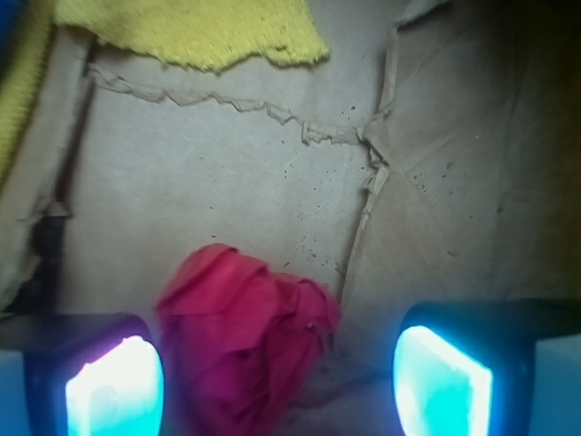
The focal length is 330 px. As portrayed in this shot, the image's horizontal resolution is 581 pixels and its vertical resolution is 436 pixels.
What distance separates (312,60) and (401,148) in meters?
0.04

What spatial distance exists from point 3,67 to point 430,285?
167 millimetres

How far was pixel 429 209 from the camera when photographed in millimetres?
124

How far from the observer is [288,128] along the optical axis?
11.8 cm

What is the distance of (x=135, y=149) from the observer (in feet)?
0.36

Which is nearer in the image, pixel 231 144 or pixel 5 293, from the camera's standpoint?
pixel 5 293

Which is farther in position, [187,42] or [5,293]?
[187,42]

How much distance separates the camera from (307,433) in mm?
119

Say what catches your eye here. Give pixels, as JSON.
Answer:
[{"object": "red paper", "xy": [247, 346]}]

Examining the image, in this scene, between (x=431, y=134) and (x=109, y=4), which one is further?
(x=431, y=134)

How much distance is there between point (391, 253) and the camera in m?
0.12

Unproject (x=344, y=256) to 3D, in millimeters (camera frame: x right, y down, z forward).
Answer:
(20, 14, 122)

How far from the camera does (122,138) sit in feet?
0.36

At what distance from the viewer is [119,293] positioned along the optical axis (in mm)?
110

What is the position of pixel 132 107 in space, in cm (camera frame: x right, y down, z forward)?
(-5.5, -3.9, 10.9)

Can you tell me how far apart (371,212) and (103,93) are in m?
0.10

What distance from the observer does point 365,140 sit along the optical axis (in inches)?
4.72
